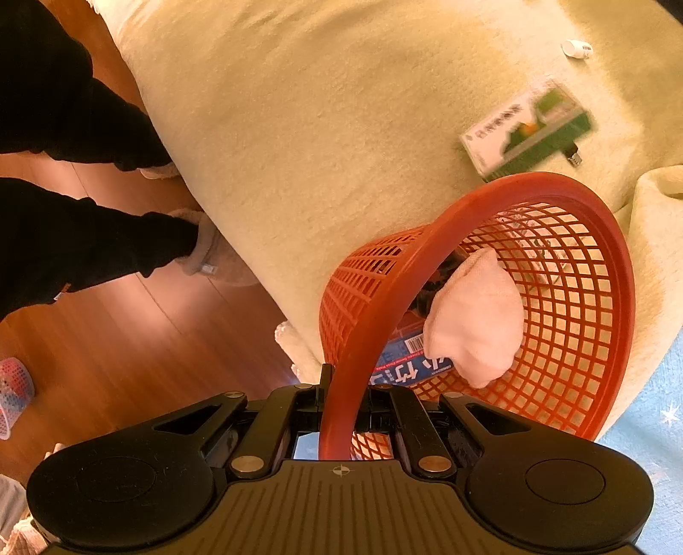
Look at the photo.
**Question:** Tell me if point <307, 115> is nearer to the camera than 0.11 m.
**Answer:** No

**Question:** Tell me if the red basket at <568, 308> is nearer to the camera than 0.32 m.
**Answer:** Yes

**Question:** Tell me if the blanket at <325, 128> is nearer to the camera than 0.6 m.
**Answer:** Yes

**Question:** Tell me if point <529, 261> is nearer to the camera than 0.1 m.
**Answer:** No

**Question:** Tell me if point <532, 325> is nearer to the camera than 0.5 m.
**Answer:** Yes

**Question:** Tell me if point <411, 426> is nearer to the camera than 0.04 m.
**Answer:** No

